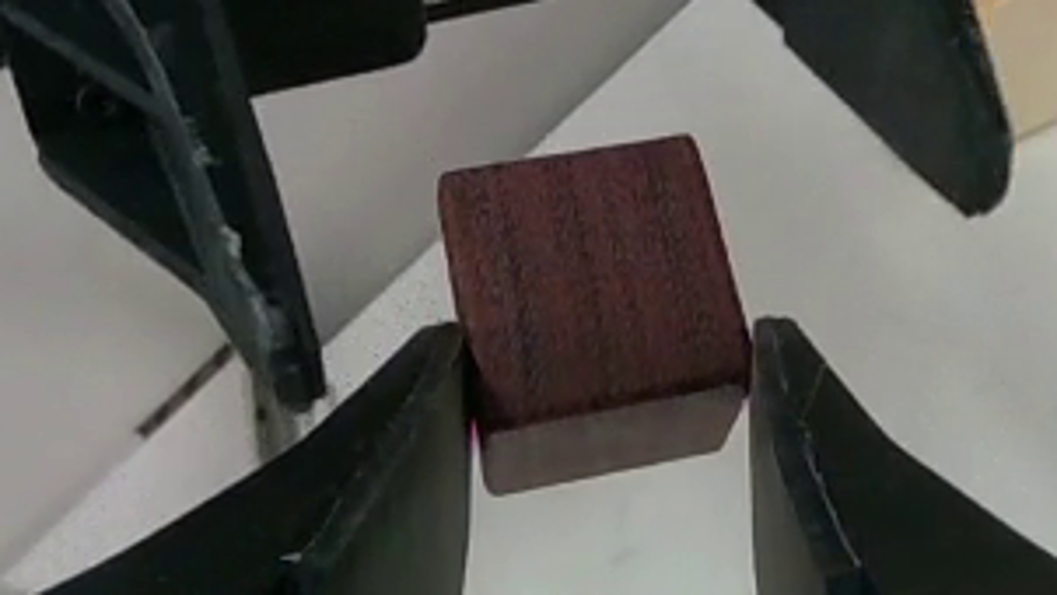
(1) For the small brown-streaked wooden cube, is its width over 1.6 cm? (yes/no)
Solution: yes
